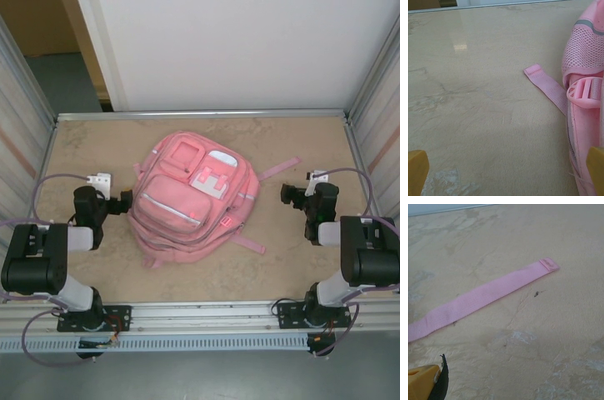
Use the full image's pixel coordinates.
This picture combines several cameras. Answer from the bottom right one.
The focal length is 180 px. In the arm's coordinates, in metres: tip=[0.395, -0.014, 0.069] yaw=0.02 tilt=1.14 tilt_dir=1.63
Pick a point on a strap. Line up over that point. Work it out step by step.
Strap: pixel (475, 300)
Where the gripper would land: (536, 397)
Gap right in the picture ~ -0.067 m
Gap up in the picture ~ 0.104 m
Picture right, in the arm's axes = (cos(yaw), sin(yaw)) = (cos(0.02), sin(0.02)) = (1.000, 0.020)
Picture up, in the arm's axes = (-sin(yaw), cos(yaw)) = (-0.020, 1.000)
Move = gap right * picture right + gap up * picture up = -0.067 * (1.000, 0.020) + 0.104 * (-0.020, 1.000) = (-0.069, 0.103) m
Goal = tip + move = (0.395, -0.014) + (-0.069, 0.103) = (0.326, 0.089) m
Distance to move = sqrt((-0.069)**2 + 0.103**2) = 0.124 m
Lined up before moving (within 0.02 m)? 0.124 >= 0.02, so no
